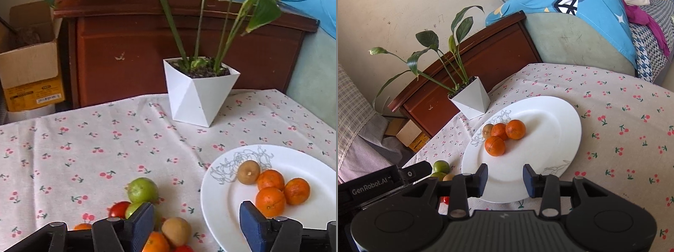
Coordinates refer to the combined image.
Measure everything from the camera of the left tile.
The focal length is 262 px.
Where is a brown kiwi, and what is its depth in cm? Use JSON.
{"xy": [176, 231], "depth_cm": 21.9}
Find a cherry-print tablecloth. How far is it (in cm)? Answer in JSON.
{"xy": [57, 155], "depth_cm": 29.2}
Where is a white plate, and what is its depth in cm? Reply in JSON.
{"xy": [330, 203], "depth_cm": 29.2}
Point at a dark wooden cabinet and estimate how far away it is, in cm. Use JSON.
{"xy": [134, 57], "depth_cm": 37.2}
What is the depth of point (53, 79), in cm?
45.6
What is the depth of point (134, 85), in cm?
40.3
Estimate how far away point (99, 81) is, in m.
0.370
